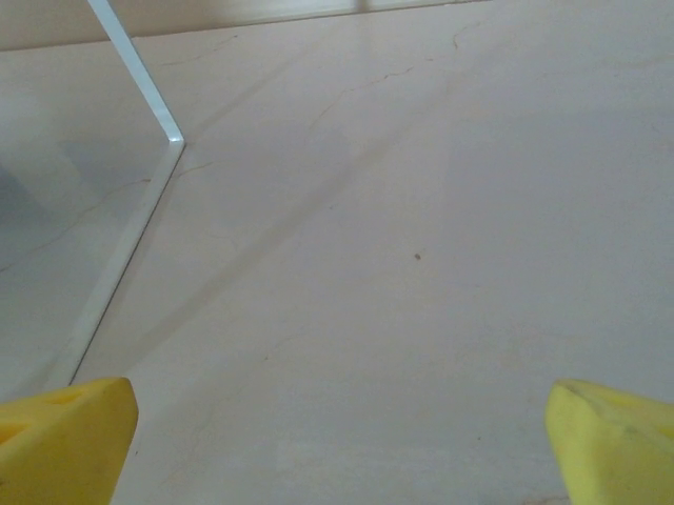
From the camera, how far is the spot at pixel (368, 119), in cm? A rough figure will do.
28cm.
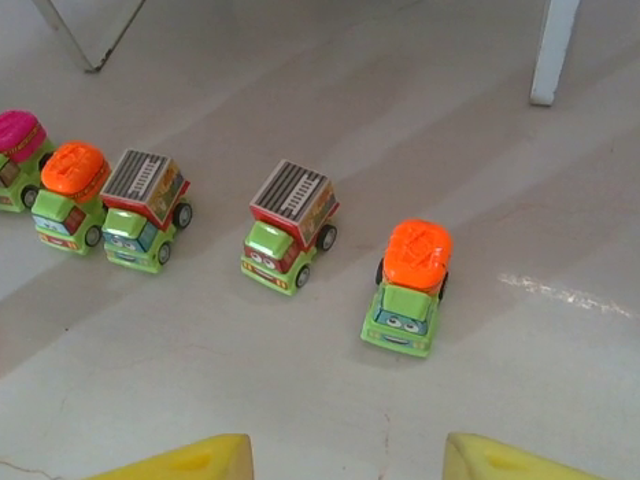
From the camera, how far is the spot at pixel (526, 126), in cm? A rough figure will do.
28cm.
